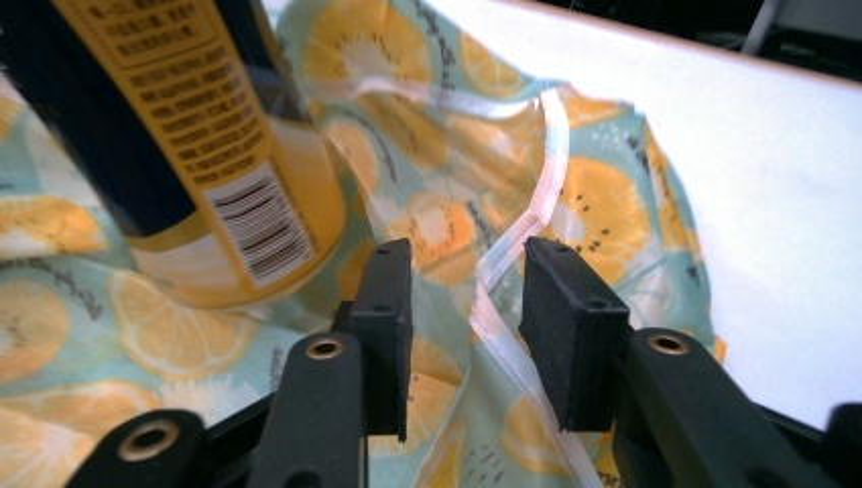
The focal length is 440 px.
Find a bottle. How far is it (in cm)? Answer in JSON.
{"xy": [210, 175], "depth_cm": 9.7}
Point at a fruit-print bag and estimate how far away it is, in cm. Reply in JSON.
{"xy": [493, 159], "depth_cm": 18.3}
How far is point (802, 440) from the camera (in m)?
0.061
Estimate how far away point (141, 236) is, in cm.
10.2
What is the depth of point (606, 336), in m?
0.073
